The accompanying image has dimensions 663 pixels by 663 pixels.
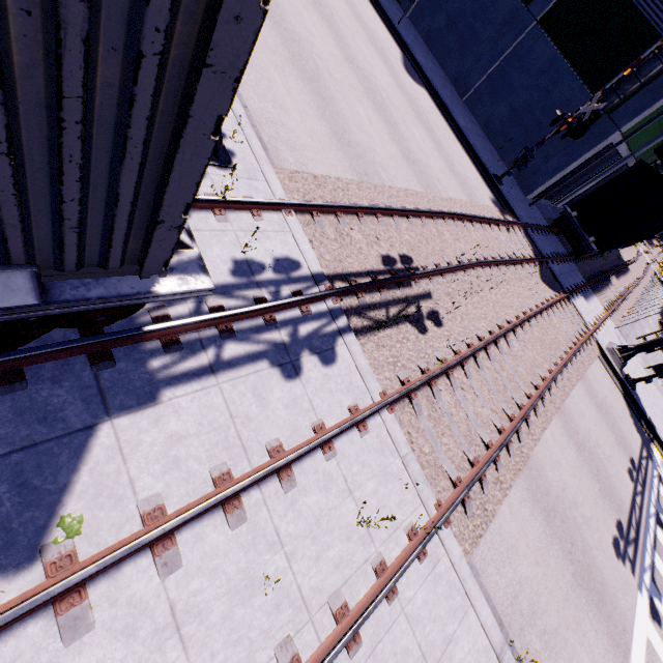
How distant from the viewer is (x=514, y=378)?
9.66 m

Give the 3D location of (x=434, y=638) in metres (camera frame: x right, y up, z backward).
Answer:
(1.46, -4.34, -4.68)

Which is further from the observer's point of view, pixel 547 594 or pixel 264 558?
pixel 547 594

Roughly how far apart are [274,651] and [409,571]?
223 centimetres

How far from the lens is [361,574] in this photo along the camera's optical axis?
4.47 meters

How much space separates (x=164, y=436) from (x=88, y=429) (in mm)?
734

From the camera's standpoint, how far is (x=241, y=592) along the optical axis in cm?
363

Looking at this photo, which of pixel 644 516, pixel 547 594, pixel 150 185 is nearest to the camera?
pixel 150 185

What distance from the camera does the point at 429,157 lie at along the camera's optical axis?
14.2 m

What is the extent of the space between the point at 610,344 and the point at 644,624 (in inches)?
479

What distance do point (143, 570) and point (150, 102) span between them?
3.94m

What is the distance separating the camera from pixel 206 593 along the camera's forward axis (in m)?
3.45

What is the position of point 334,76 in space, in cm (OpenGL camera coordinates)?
(9, 927, -1204)

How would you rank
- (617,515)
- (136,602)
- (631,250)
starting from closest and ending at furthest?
(136,602)
(617,515)
(631,250)

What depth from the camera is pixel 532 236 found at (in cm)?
1755

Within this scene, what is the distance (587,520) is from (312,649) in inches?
352

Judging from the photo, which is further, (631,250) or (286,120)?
(631,250)

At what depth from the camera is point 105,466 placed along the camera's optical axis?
3416 mm

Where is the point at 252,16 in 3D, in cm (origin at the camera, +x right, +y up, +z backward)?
(-35, 141, -148)

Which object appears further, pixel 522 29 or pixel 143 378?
pixel 522 29

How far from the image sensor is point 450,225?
12039 mm

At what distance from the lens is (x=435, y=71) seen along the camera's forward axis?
2128cm

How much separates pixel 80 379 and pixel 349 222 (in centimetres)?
640
